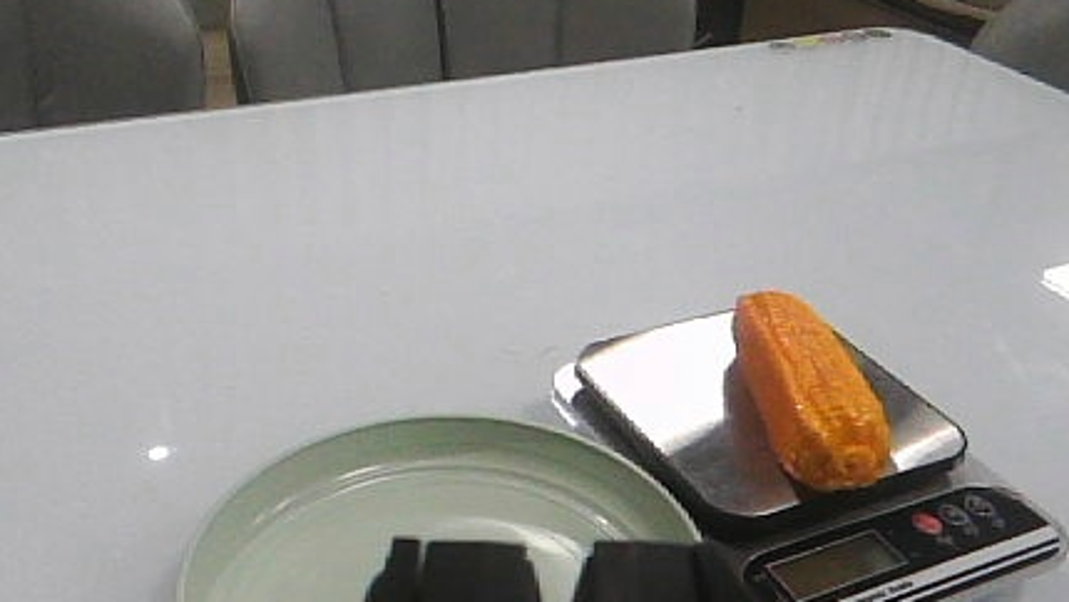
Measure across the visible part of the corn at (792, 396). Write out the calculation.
Physical size ≈ 4.6 cm
Edges: (758, 414), (856, 365)
Apparent size = √((856 - 758)² + (414 - 365)²) = 110 px
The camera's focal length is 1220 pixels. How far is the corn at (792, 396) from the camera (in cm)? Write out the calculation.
Depth = focal length × physical size / apparent size = 1220 × 4.6 / 110 = 51.0 cm
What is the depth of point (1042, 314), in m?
0.711
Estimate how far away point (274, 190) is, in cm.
79.9
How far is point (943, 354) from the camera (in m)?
0.667
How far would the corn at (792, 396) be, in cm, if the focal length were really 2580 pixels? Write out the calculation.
Depth = focal length × physical size / apparent size = 2580 × 4.6 / 110 = 107.9 cm
